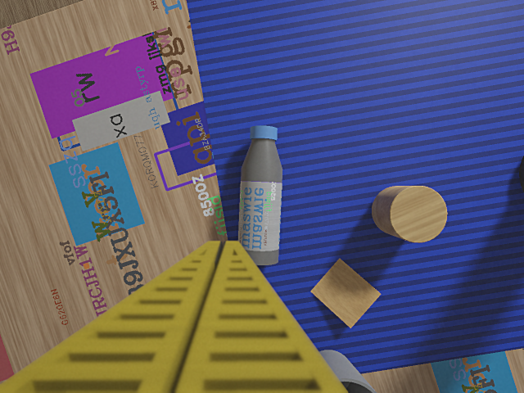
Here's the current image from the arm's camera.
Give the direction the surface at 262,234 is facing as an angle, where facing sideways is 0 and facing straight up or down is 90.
80 deg.
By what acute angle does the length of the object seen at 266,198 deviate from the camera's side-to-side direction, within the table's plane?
87 deg.
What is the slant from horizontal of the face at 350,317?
14 deg.
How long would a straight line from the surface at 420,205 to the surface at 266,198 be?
155 millimetres.
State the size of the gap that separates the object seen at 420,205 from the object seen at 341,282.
57 millimetres.
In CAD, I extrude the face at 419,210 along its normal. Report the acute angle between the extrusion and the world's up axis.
0 deg.
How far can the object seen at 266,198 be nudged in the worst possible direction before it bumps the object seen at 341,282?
60 millimetres.
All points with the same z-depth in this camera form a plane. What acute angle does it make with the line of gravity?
88 deg.
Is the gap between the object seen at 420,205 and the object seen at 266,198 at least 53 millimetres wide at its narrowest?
Yep.
